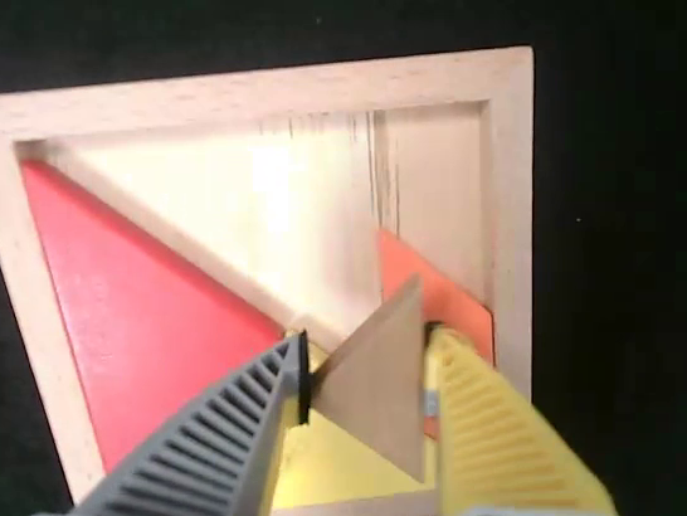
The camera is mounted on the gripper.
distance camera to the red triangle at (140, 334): 5.2 inches
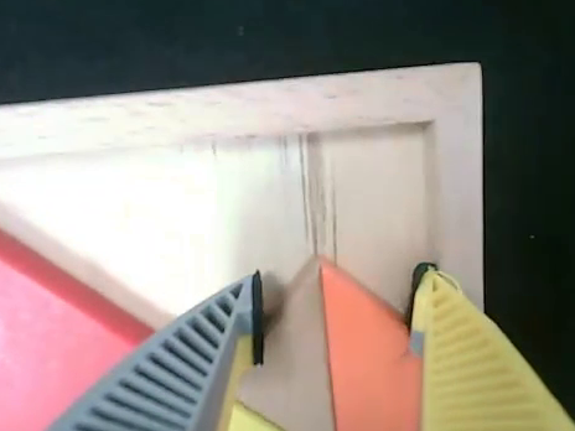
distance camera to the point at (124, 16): 4.5 inches
